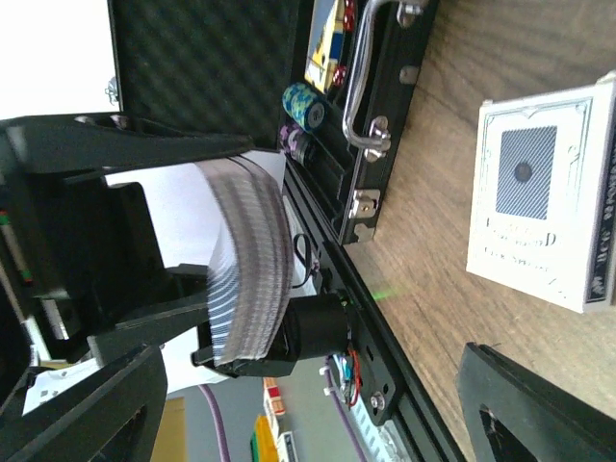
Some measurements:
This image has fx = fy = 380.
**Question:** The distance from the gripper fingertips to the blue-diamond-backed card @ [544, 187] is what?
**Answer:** About 13.2 cm straight-line.

